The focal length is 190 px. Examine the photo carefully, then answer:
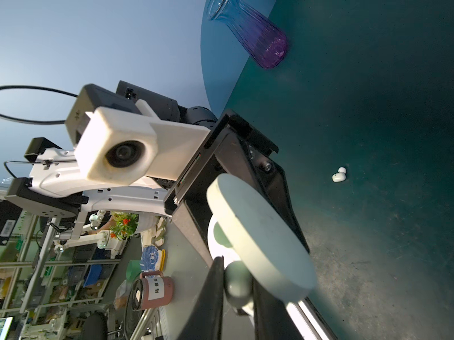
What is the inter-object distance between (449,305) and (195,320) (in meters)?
0.325

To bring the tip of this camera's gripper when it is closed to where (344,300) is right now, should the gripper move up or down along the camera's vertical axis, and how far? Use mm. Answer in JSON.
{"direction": "down", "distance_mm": 143}

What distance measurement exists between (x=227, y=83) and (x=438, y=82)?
571mm

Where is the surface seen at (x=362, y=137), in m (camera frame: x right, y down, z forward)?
(0.241, -0.055, 0.329)

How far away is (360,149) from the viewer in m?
0.325

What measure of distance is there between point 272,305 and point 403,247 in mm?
301

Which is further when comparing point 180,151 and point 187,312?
point 187,312

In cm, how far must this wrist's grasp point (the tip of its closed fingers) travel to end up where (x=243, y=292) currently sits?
1.1

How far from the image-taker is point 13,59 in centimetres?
48.5

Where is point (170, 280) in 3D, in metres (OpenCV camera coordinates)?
(-0.199, 0.363, 0.709)

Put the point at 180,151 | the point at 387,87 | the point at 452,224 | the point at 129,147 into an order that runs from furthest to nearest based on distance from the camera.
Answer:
1. the point at 387,87
2. the point at 452,224
3. the point at 180,151
4. the point at 129,147

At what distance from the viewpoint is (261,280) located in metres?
0.074

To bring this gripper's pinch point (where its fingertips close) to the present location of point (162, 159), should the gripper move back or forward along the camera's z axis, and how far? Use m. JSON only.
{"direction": "forward", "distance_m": 0.050}

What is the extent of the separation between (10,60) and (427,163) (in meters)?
0.893

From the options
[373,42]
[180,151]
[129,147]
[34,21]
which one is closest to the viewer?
[129,147]

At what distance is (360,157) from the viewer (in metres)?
0.325

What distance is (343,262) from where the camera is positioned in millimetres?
313

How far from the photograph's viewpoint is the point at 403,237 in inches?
10.34

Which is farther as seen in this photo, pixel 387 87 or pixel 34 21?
pixel 34 21

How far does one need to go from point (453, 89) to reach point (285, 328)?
1.256ft

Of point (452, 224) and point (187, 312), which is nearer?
point (452, 224)

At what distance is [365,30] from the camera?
1.187 feet

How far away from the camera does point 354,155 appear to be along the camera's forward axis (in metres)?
0.331

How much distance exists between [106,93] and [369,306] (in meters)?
0.391

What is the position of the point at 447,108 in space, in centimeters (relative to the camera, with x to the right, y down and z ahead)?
(30.8, -7.9, 25.1)

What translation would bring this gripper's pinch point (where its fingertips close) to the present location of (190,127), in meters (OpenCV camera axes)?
(-0.036, -0.077, 0.050)

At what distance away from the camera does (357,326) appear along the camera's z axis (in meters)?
0.283
